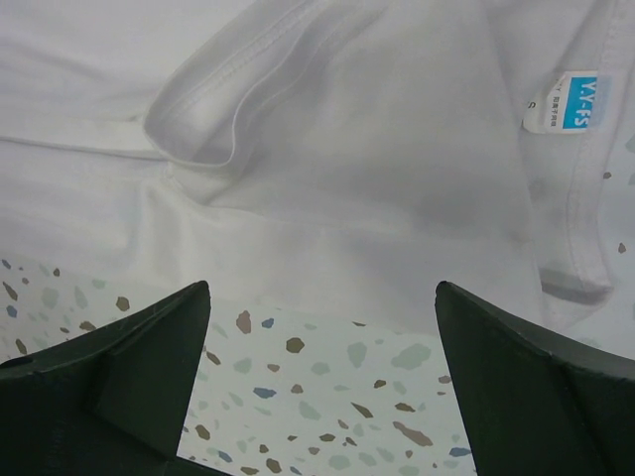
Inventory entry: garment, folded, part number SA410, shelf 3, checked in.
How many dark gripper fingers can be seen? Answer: Two gripper fingers can be seen.
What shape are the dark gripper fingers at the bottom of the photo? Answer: They are wedge-shaped, with rounded tips.
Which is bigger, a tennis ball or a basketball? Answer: A basketball is bigger than a tennis ball.
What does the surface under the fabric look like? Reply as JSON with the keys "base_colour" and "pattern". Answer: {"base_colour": "white", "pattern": "speckled with brown and grey patches"}
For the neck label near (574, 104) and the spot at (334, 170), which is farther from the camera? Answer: spot at (334, 170)
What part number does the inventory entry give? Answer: SA410
